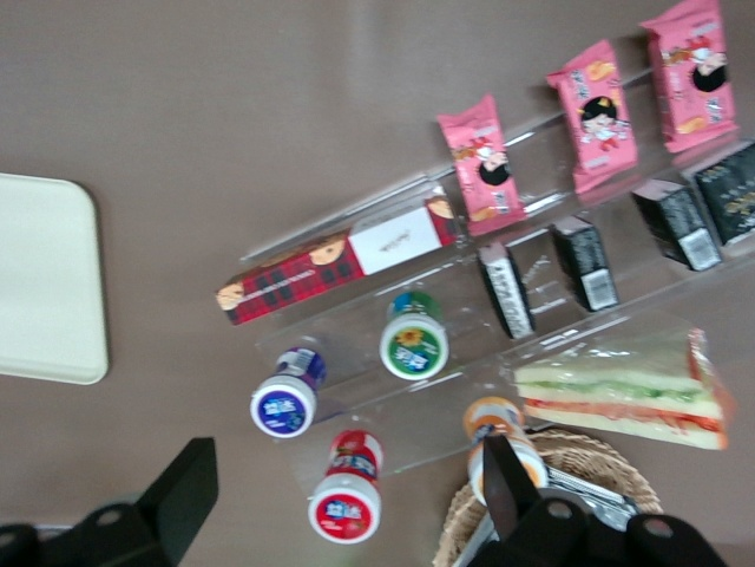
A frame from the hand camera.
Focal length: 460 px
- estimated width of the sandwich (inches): 3.0
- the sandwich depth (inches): 12.5
